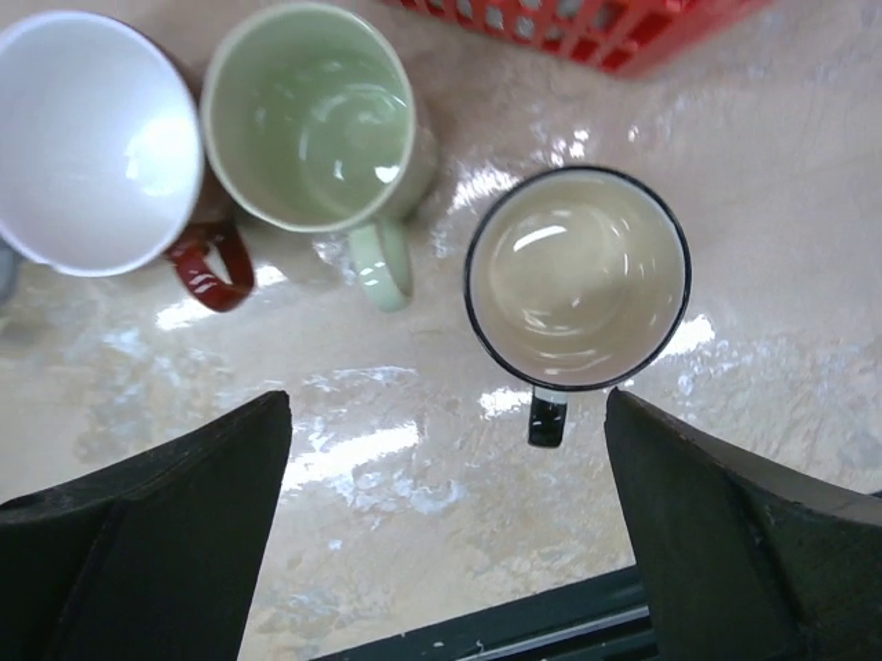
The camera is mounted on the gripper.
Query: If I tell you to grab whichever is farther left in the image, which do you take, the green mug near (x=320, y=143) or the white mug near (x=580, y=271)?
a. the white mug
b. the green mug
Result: b
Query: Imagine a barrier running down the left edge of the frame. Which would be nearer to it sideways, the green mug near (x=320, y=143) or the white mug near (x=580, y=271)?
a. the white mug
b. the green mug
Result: b
